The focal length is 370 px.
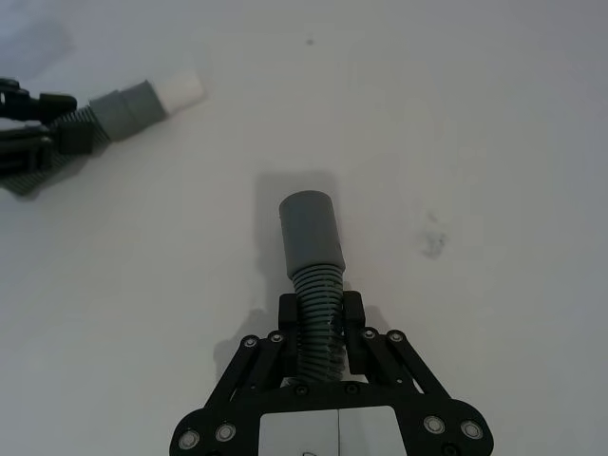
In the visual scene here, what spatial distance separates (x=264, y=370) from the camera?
0.134 m

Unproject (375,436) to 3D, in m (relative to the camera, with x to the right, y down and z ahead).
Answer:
(0.018, 0.054, 0.096)

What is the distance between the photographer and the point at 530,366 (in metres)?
0.184

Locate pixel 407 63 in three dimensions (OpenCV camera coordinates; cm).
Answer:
(6.9, -11.2, 25.2)

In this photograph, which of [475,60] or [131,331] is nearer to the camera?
[131,331]

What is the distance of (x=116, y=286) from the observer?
0.676ft

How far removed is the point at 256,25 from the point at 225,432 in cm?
26.4

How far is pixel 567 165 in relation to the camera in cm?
22.2

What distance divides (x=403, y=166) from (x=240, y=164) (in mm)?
99

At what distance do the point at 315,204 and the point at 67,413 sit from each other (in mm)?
161

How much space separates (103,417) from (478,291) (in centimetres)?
20.1

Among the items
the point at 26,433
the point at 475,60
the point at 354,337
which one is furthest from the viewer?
the point at 475,60

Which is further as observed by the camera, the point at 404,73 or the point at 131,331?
the point at 404,73

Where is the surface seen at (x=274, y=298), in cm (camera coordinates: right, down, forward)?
(-1.7, 3.8, 19.9)

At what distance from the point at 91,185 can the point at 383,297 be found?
18.7 centimetres

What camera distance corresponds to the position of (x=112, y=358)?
0.630ft

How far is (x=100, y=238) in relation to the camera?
0.217 m

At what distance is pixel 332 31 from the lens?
0.264 metres

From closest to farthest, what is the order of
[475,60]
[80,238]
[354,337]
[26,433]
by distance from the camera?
[354,337] < [26,433] < [80,238] < [475,60]

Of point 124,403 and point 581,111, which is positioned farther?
point 581,111

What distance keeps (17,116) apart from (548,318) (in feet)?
1.017

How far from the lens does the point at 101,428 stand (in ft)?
0.591

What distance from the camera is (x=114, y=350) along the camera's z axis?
19.4cm
